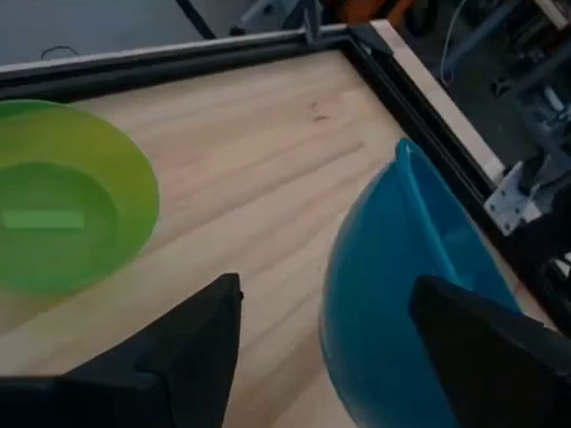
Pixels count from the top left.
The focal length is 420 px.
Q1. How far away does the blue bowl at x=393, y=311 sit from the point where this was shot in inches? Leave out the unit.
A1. 4.8

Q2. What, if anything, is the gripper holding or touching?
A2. The gripper appears to be holding a blue bowl by its side, tilted on edge.

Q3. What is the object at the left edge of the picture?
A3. A green bowl

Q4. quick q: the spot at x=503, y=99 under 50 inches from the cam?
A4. No

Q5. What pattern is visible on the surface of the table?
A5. The table surface displays a natural wood grain with a few darker knots.

